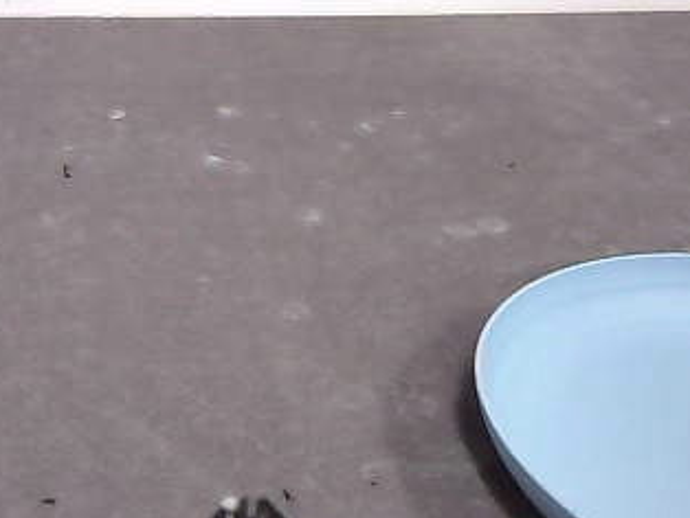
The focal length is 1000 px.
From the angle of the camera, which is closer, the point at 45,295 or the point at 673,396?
the point at 673,396

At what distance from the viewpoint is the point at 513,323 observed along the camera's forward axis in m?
0.37

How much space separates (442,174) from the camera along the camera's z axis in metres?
0.55

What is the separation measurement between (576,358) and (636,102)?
33.0 cm

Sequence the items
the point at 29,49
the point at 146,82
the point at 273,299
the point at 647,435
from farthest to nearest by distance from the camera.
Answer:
the point at 29,49 > the point at 146,82 > the point at 273,299 > the point at 647,435

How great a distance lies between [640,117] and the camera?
2.099 ft

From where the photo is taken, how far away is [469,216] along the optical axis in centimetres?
50.1

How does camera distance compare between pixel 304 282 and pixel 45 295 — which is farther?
pixel 304 282

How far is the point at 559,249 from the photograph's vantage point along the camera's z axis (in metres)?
0.48

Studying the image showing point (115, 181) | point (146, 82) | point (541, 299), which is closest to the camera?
point (541, 299)

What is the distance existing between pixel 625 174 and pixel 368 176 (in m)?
0.14

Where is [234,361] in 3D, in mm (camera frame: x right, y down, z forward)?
(-42, 39, 374)

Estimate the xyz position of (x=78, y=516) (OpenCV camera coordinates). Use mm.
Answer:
(-81, 78, 293)

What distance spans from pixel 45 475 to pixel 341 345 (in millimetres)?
130

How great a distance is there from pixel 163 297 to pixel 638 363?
0.19m

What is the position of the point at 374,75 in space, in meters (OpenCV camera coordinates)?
(0.019, -0.121, 0.676)

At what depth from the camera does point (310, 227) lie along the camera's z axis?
477mm

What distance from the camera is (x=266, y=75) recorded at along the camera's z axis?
2.186ft

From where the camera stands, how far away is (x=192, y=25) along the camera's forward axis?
2.460ft

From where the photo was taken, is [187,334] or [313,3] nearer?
[187,334]

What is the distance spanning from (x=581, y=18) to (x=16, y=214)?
521 mm

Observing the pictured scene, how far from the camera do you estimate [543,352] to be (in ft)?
1.22

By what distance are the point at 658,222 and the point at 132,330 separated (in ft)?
0.89
